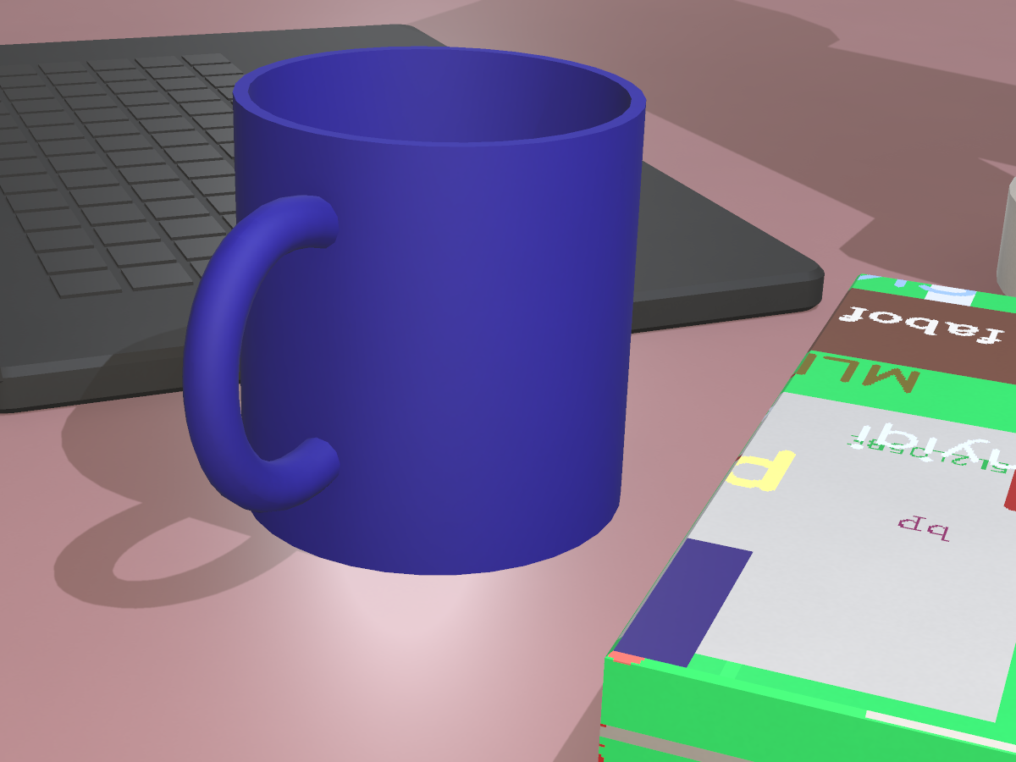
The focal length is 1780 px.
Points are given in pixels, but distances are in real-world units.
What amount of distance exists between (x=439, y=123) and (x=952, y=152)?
12.73 inches

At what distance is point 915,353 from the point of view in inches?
12.39

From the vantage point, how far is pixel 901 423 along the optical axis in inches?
11.27

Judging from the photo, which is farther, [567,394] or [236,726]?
[567,394]

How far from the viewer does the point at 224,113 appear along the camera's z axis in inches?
25.13

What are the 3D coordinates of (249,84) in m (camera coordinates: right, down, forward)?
(-0.053, -0.060, 0.362)

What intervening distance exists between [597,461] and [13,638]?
0.397 feet

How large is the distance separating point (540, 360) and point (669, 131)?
1.162 ft

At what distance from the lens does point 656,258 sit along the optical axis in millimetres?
507

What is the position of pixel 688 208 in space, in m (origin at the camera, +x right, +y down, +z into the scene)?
(0.056, -0.054, 0.553)

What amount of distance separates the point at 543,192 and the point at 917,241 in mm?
267

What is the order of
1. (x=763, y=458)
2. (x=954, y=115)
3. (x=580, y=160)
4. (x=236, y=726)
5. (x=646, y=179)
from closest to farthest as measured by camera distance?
1. (x=763, y=458)
2. (x=236, y=726)
3. (x=580, y=160)
4. (x=646, y=179)
5. (x=954, y=115)

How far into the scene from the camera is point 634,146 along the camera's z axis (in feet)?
1.150

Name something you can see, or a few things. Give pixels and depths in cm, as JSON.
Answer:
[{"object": "mug", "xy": [422, 306], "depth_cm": 33.6}]

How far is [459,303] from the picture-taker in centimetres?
33.6

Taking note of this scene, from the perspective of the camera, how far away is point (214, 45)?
742 mm

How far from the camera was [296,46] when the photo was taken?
2.445ft

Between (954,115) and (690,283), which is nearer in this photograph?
(690,283)
